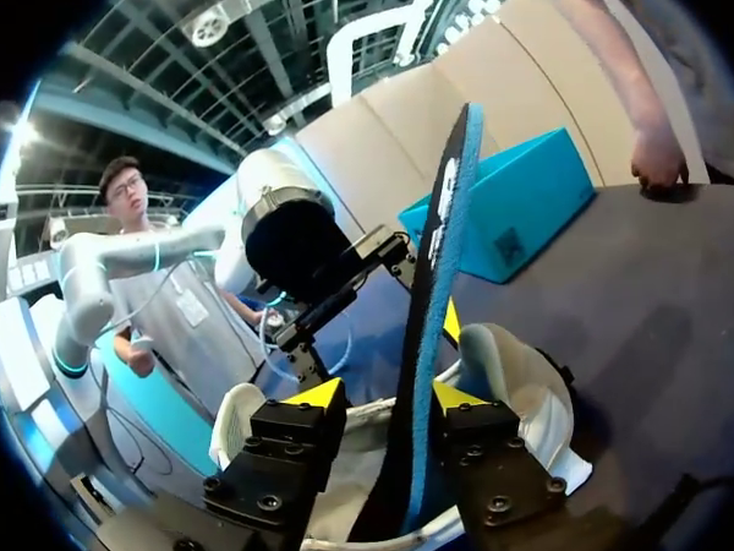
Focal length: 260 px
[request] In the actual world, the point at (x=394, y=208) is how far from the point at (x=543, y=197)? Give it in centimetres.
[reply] 172 cm
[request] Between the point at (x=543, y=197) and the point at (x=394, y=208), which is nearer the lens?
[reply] The point at (x=543, y=197)
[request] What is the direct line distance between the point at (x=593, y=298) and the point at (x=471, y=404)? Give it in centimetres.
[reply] 22 cm
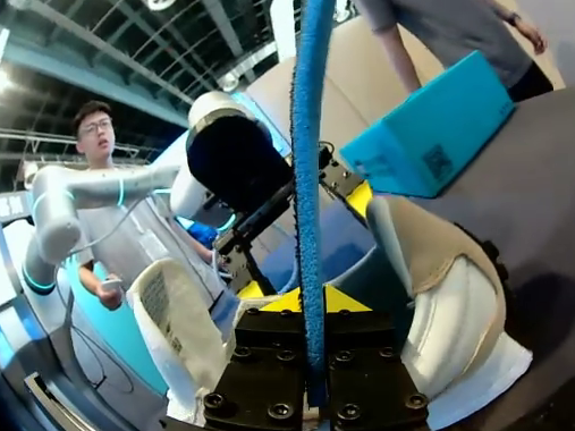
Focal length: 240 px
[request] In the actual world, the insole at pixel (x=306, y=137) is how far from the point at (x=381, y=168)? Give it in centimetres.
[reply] 40 cm
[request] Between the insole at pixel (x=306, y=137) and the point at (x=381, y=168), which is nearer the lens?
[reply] The insole at pixel (x=306, y=137)
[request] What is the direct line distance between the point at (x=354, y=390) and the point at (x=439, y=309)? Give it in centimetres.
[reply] 4 cm
